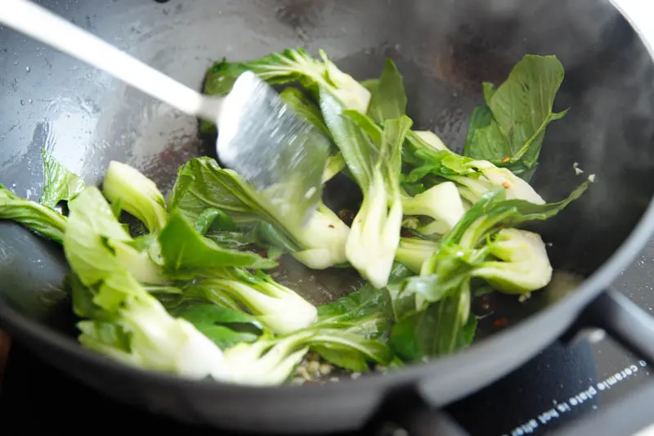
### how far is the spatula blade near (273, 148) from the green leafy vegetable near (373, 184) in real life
approximately 6.5 cm

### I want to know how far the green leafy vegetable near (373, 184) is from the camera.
approximately 57.5 cm

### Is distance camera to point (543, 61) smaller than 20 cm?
no

